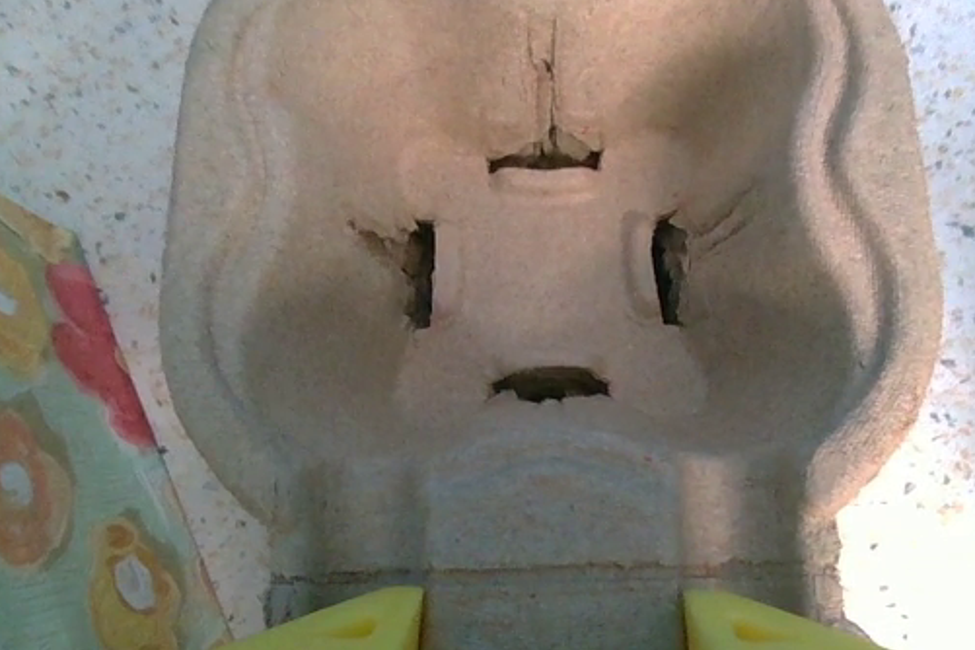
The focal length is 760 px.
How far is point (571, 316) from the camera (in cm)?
13.9
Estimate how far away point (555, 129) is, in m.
0.143
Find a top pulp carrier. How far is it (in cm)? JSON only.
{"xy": [543, 273], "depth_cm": 14.2}
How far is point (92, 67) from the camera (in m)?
0.220
